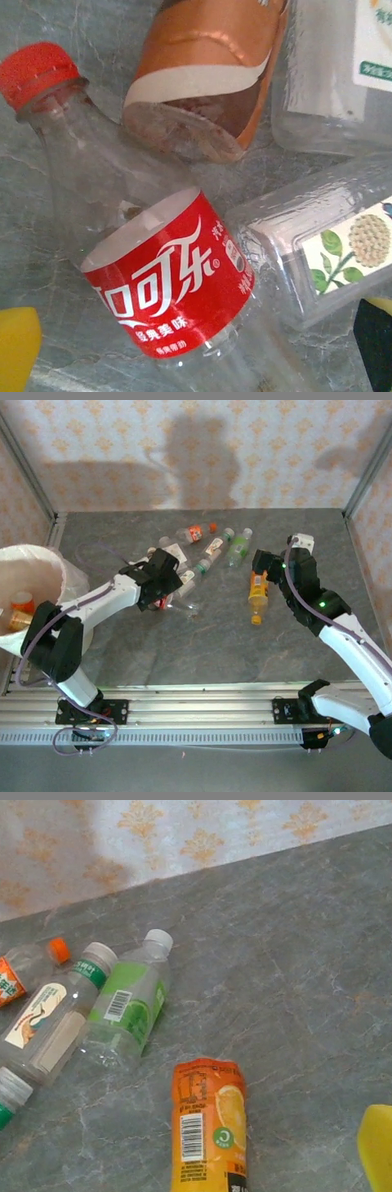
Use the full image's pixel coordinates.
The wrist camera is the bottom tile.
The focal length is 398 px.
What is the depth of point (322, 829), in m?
0.546
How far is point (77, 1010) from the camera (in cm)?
41.3
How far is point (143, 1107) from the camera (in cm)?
37.8
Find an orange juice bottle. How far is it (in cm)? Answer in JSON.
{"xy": [208, 1140], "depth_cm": 28.9}
